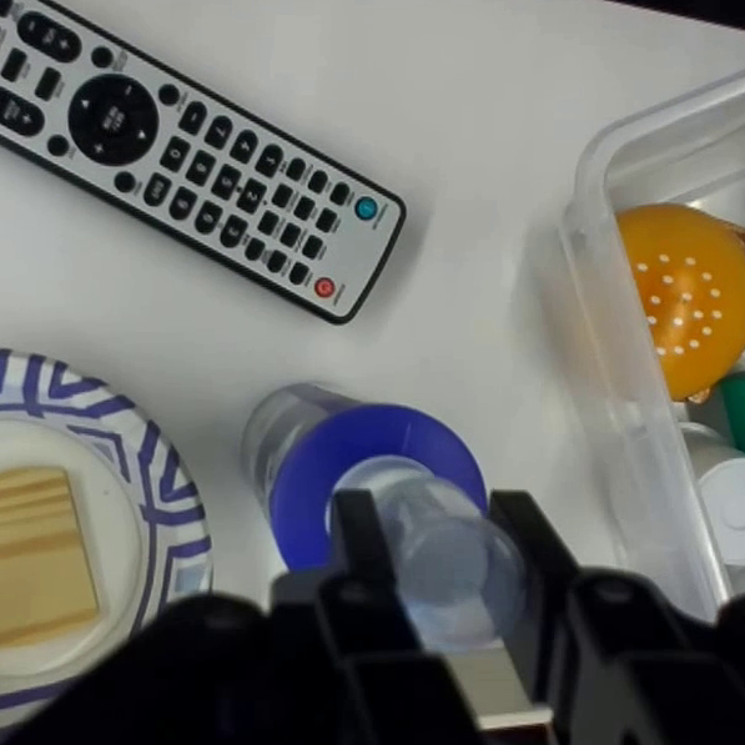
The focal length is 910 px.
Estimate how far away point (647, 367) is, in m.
0.25
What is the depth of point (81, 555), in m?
0.34
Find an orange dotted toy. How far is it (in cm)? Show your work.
Pixel: (689, 257)
Edge pixels: (673, 205), (725, 373)
Span in the image = √((725 − 673)² + (373 − 205)²) = 176 px
Real span ≈ 6.4 cm
Depth = focal length × real span / span in the image = 910 × 6.4 / 176 = 33.1 cm
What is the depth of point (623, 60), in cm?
35.0
